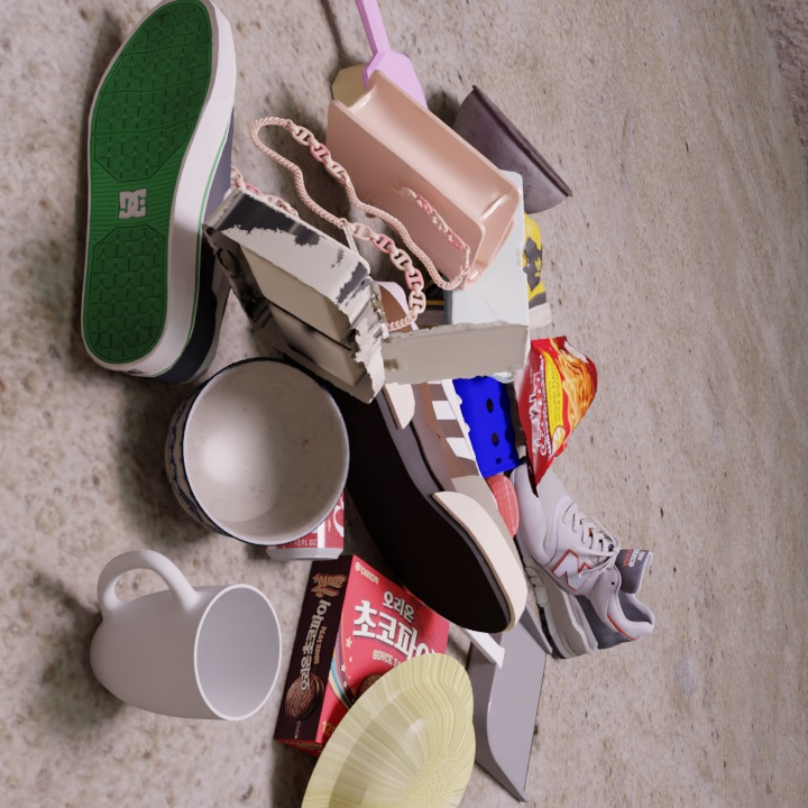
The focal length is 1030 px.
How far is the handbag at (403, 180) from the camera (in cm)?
76.8
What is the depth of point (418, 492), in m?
0.738
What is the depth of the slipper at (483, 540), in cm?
93.1
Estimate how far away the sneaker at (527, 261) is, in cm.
96.1
